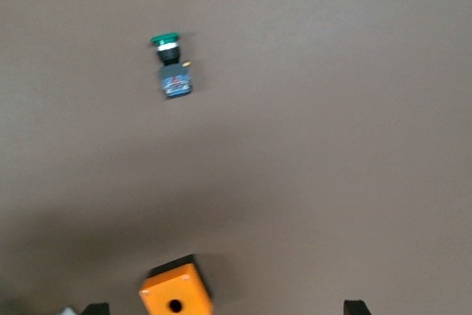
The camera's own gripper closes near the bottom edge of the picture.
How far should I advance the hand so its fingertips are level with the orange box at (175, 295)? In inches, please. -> approximately 14.2 inches
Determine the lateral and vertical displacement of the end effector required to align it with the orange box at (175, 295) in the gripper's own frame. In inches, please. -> 3.7 inches left; 6.4 inches down
